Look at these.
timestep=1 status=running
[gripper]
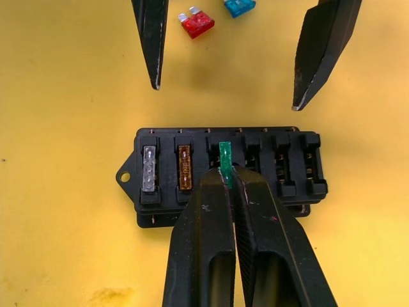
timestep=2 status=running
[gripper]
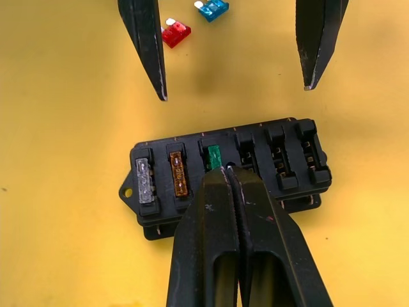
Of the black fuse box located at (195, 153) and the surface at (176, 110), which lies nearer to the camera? black fuse box located at (195, 153)
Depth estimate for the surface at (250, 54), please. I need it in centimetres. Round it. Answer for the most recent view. 16
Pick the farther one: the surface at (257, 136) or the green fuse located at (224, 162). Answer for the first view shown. surface at (257, 136)
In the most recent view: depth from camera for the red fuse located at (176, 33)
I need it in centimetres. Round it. 16
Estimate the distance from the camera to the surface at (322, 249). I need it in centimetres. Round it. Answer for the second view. 13
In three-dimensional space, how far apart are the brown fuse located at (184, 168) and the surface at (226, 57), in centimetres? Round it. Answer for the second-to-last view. 8
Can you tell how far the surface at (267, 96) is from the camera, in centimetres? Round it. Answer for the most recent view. 15
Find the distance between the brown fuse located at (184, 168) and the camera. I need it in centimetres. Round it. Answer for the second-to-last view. 12
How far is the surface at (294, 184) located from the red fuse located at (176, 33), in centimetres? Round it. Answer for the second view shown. 12
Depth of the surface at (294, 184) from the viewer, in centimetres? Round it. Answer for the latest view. 11
